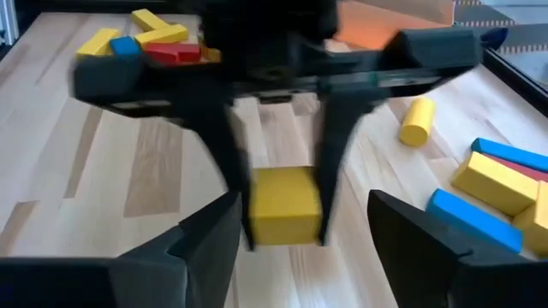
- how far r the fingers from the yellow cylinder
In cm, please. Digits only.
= 25.1
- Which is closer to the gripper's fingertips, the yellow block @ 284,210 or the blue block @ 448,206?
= yellow block
